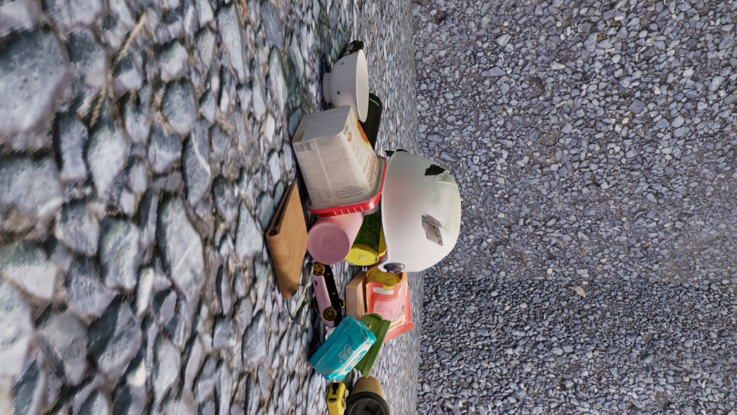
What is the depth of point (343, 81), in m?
0.849
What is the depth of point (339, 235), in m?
0.805
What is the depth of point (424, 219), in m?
0.890
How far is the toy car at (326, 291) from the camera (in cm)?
81.1
